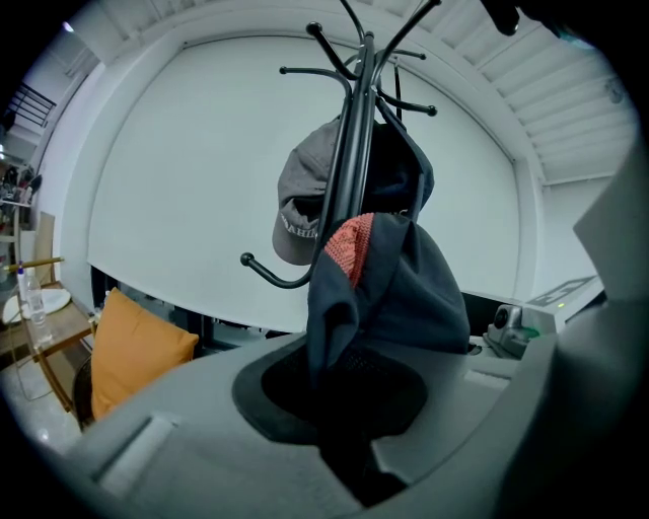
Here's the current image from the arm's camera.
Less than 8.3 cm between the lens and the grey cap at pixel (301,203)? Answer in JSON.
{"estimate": false}

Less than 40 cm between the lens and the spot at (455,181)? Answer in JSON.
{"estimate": false}

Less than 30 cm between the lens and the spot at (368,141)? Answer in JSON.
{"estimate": true}

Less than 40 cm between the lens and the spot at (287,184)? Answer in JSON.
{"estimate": true}

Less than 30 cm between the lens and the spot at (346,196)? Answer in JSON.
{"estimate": true}

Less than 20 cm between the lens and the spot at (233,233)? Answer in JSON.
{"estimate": false}

